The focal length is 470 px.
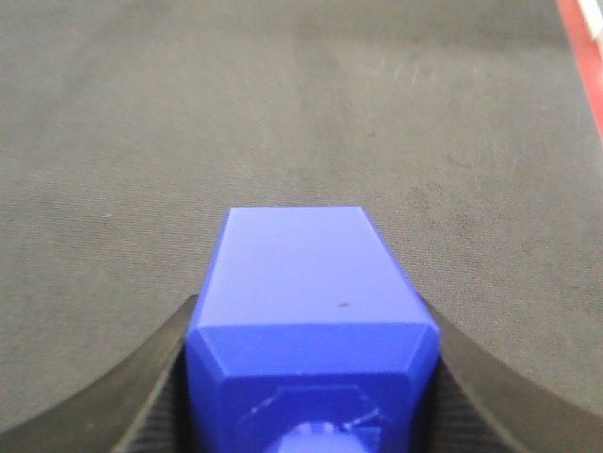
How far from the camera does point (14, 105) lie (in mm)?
474

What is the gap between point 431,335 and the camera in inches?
3.50

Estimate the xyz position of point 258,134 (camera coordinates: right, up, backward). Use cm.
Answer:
(-4.3, 7.7, -46.7)

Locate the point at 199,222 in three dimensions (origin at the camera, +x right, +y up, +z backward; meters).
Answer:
(-0.089, -0.009, -0.408)

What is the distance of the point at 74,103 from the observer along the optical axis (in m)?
0.479

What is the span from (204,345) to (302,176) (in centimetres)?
36.2

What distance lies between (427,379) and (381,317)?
1.4 centimetres

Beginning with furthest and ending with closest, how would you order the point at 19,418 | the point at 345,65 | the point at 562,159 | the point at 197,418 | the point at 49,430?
the point at 345,65
the point at 562,159
the point at 19,418
the point at 197,418
the point at 49,430

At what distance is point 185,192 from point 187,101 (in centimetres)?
11.6

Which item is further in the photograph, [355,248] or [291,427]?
[355,248]

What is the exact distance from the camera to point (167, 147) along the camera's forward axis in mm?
453

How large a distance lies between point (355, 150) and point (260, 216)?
323 mm

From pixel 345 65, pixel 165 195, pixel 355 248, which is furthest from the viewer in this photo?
pixel 345 65

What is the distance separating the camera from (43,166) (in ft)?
1.423

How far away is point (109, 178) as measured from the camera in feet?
1.410

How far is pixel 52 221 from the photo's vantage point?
1.321 ft

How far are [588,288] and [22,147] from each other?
1.705ft

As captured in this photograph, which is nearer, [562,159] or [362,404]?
[362,404]

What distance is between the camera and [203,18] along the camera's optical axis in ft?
1.845

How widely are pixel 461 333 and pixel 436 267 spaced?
0.303m

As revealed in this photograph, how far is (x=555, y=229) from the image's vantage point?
1.384 feet

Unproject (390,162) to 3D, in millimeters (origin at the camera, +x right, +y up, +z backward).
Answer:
(86, 47, -455)
